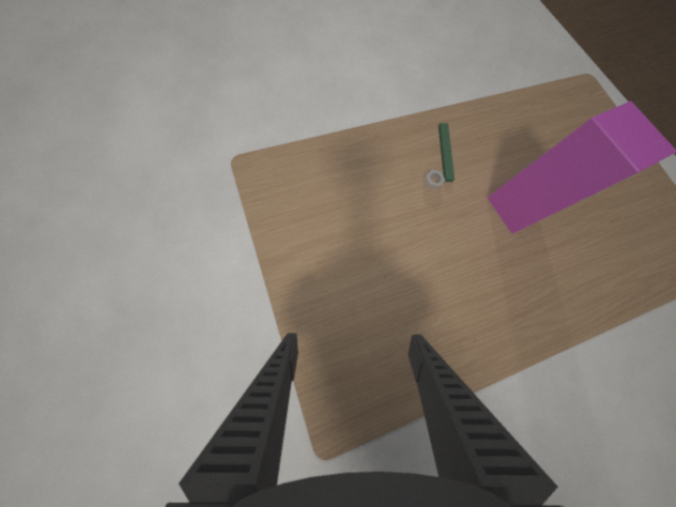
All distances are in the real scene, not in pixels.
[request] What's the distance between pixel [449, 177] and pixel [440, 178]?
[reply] About 0.011 m
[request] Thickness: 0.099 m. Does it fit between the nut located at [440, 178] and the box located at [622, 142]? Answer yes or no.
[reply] No
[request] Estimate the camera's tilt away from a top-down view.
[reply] About 17°
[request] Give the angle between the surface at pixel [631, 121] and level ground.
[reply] About 0°
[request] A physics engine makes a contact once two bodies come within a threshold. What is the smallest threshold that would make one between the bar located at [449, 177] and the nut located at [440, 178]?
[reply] About 0.004 m
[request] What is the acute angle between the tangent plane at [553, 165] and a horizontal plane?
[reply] About 90°
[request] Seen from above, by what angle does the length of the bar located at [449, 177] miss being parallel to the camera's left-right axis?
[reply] About 89°
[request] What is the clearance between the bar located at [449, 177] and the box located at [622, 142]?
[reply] About 0.036 m
